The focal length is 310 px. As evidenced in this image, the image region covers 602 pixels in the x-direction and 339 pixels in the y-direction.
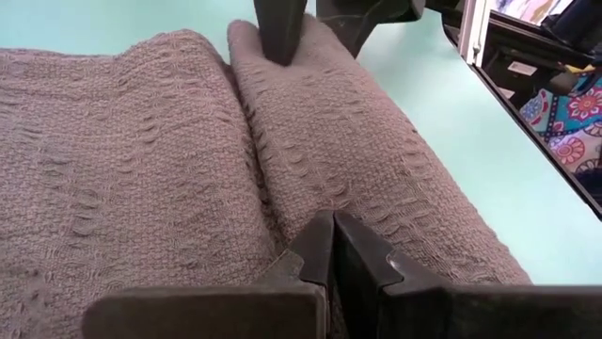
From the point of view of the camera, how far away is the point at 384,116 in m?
0.13

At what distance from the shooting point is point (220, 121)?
144 mm

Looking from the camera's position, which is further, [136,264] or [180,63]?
[180,63]

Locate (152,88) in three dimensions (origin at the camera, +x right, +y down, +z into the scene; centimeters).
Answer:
(-7.8, -4.4, 15.7)

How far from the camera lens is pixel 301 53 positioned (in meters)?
0.16

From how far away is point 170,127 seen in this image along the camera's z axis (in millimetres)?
145

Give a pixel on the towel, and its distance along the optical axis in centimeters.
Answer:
(103, 160), 13.7 centimeters

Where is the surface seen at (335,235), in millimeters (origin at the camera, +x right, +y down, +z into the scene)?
(9, 18, 89)

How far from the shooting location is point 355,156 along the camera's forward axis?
11.9 centimetres

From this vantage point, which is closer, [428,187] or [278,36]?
[428,187]

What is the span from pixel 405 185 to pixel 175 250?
0.298ft

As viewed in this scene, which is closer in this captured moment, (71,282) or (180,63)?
(71,282)

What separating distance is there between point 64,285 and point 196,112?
0.284ft

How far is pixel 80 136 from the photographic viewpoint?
0.14 metres

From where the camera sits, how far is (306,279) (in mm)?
61

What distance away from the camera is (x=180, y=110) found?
14.8 cm

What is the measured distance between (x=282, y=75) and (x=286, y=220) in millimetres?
76

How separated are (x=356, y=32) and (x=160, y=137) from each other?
0.12m
